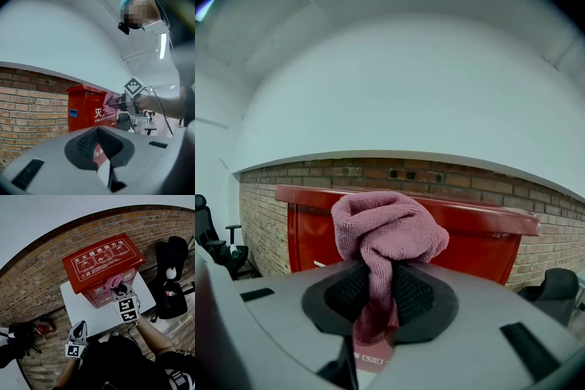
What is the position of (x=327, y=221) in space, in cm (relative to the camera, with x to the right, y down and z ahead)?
(-7.4, 3.1, 12.3)

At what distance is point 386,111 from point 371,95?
115 millimetres

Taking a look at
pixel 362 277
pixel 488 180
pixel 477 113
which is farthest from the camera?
pixel 488 180

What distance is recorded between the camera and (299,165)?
0.614 meters

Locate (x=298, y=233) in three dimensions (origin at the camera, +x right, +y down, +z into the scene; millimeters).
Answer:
(-131, 55, 132)

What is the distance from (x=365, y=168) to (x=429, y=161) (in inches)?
11.48

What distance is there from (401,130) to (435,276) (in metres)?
0.409

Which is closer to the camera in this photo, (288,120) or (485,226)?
(485,226)

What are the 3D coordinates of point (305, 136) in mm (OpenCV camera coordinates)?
(-394, -282, 436)

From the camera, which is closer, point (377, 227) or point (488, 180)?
point (377, 227)

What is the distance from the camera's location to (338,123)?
1.332ft

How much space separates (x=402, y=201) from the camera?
0.093m

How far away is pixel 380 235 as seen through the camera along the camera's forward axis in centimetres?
8.2

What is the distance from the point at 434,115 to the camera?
13.66 inches

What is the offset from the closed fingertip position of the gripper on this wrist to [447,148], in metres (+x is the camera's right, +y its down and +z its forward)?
(0.200, -0.206, 0.237)

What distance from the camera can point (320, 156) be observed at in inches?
18.60

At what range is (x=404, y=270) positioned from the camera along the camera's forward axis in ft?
0.242

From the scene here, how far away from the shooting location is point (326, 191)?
0.378ft

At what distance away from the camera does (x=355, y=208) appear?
0.286 ft

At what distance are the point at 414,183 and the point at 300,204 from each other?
1.418 feet

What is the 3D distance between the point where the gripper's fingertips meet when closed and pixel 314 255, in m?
0.095

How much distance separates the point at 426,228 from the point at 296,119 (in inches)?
30.80

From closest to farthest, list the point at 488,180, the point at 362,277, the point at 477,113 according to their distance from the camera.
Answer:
the point at 362,277
the point at 477,113
the point at 488,180

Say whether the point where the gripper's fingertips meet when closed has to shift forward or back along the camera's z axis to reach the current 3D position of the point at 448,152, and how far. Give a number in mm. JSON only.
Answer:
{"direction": "forward", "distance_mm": 237}

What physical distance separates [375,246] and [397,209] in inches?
1.30

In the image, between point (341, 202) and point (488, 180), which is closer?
point (341, 202)

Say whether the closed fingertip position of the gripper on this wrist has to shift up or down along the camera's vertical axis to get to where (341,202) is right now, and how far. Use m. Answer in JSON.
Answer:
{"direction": "up", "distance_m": 0.050}
